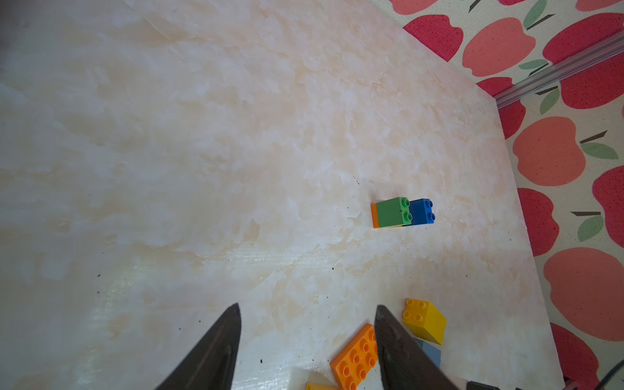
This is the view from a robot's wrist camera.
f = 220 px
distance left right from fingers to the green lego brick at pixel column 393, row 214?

10.7cm right

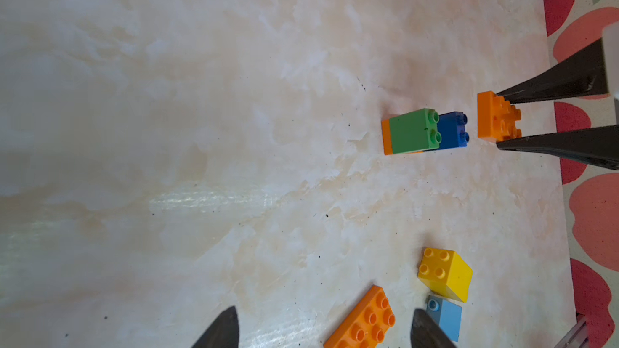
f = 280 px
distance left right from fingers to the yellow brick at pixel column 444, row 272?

11.1cm right

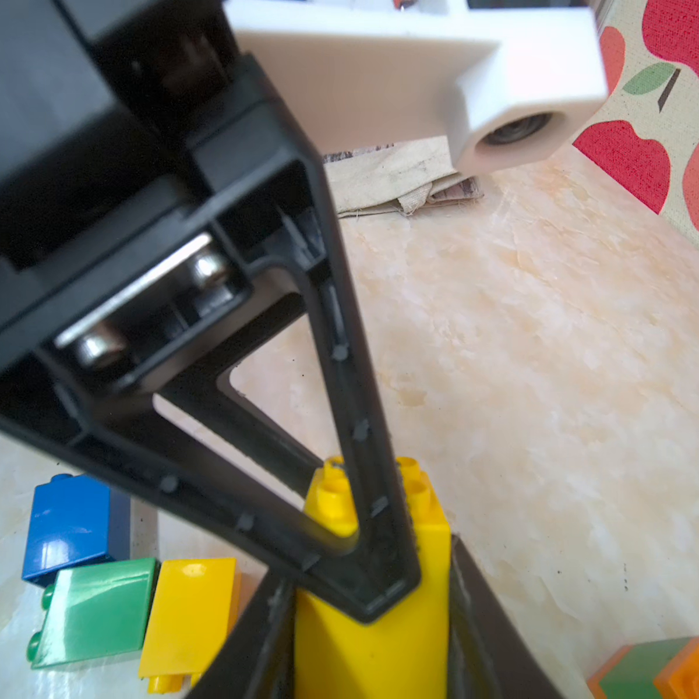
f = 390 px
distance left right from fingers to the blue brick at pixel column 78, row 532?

13.1cm left

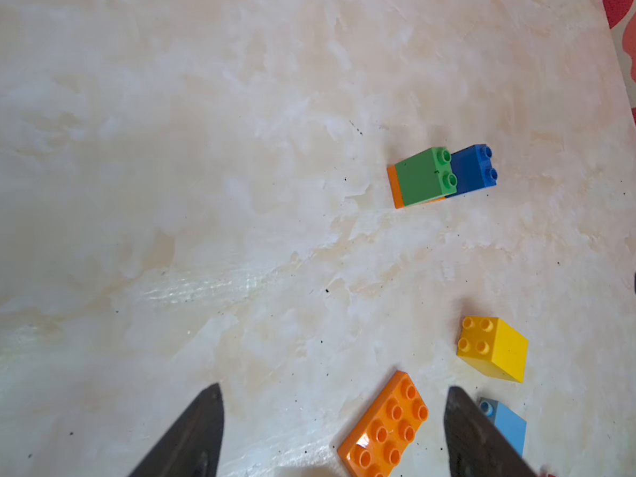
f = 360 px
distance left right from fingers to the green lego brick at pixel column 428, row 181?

6.6cm right

